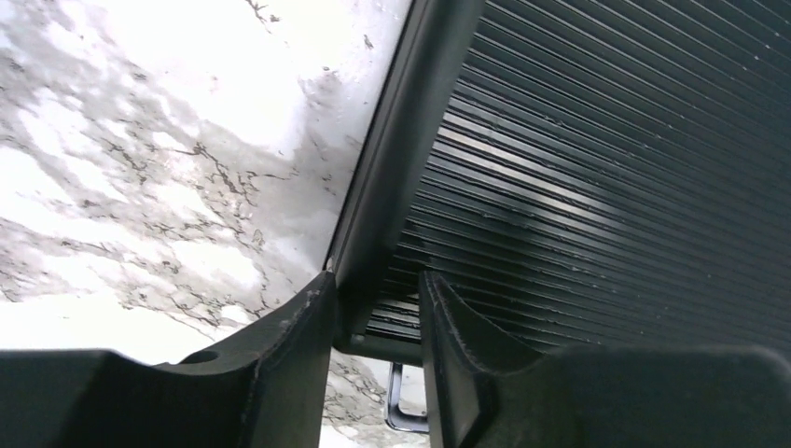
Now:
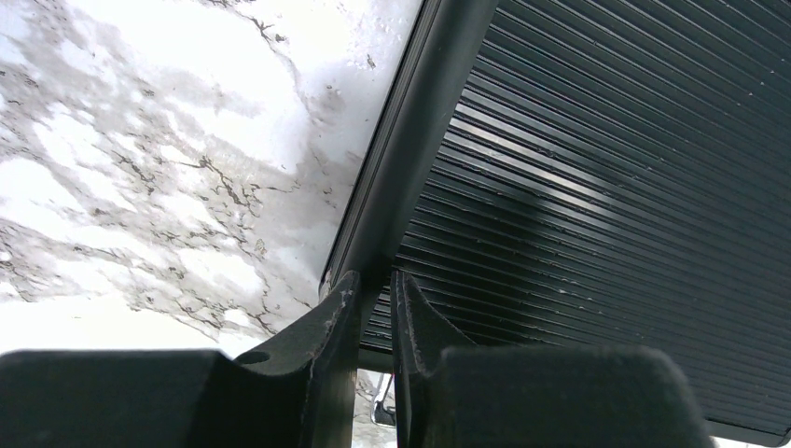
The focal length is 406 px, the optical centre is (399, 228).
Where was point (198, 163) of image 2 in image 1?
[192, 150]
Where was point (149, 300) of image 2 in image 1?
[142, 297]
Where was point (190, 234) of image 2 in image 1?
[185, 226]
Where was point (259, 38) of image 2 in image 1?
[254, 19]
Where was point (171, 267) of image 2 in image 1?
[164, 261]
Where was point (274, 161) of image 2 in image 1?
[271, 147]
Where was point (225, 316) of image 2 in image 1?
[222, 313]
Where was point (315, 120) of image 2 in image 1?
[313, 104]
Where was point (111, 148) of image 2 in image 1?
[101, 136]
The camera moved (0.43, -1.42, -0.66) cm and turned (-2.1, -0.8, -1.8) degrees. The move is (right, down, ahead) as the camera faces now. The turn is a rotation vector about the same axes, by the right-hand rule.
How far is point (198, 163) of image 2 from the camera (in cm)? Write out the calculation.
Same point in image 1: (192, 150)
Lens distortion: small
Corrected for the turn = (192, 150) rotated by (2.1, 0.8, 1.8) degrees = (200, 129)
Parallax in y = 129 − 163 = -34 px
Pixels from centre = 129 − 228 = -99 px
Depth = (focal length × move down − pixels from centre × move ahead) ÷ parallax = (406 × (-1.42) − (-99) × (-0.66)) ÷ (-34) = (-576.52 − 65.34) ÷ (-34) = -641.86 ÷ (-34) = 18.9 cm
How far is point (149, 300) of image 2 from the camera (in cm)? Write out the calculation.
Same point in image 1: (142, 297)
Lens distortion: small
Corrected for the turn = (142, 297) rotated by (2.1, 0.8, 1.8) degrees = (149, 273)
Parallax in y = 273 − 300 = -27 px
Pixels from centre = 273 − 228 = 45 px
Depth = (focal length × move down − pixels from centre × move ahead) ÷ parallax = (406 × (-1.42) − 45 × (-0.66)) ÷ (-27) = (-576.52 − (-29.7)) ÷ (-27) = -546.82 ÷ (-27) = 20.3 cm
